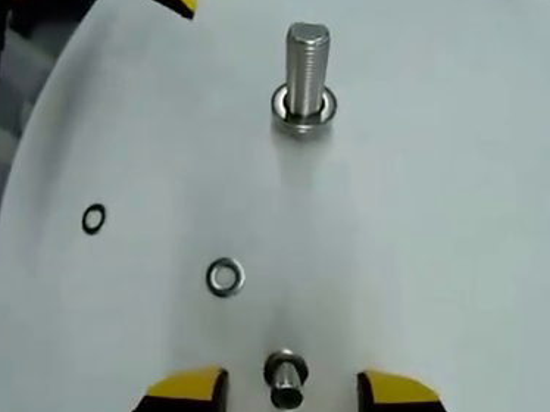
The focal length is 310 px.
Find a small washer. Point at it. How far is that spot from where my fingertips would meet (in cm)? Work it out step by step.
Where the fingertips would meet: pixel (289, 381), depth ≈ 12.5 cm
Small washer: pixel (225, 264), depth ≈ 15.4 cm
Ahead = object depth - fingertip depth = 15.4 - 12.5 = 2.9 cm
Right of the fingertips ≈ -3.1 cm
Down from the fingertips ≈ -4.9 cm
Straight-line distance = √(ahead² + right² + down²) = √(2.9² + (-3.1)² + (-4.9)²) = 6.5 cm
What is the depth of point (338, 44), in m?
0.199
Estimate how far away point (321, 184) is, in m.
0.166
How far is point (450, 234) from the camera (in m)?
0.157
